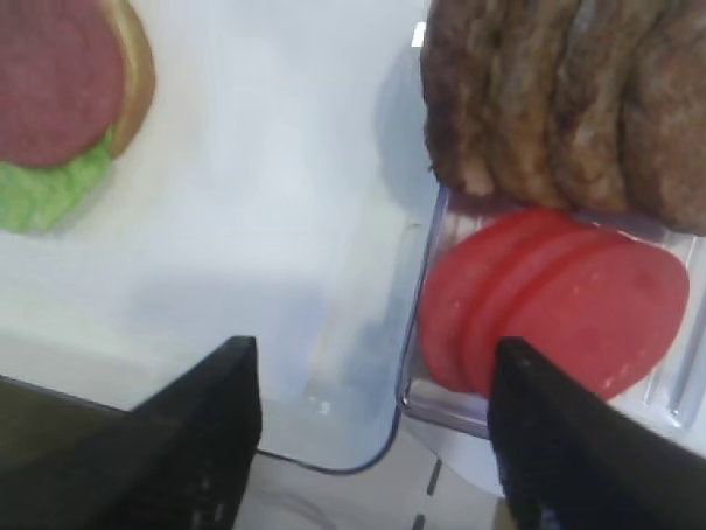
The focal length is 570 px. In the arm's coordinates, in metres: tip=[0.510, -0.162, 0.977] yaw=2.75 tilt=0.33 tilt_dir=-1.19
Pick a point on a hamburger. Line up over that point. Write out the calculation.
Hamburger: at (64, 105)
Where the gripper would land: (431, 296)
Error right in the image ≈ -0.167 m
Error up in the image ≈ 0.074 m
Image right, in the arm's axes = (cos(yaw), sin(yaw)) = (cos(2.75), sin(2.75)) = (-0.924, 0.382)
Image up, in the arm's axes = (-sin(yaw), cos(yaw)) = (-0.382, -0.924)
Move = error right * image right + error up * image up = -0.167 * (-0.924, 0.382) + 0.074 * (-0.382, -0.924) = (0.126, -0.132) m
Goal = tip + move = (0.510, -0.162) + (0.126, -0.132) = (0.636, -0.294) m
Length of the move = sqrt(0.126^2 + (-0.132)^2) = 0.182 m
Already lined up (within 0.02 m)? 0.182 >= 0.02, so no
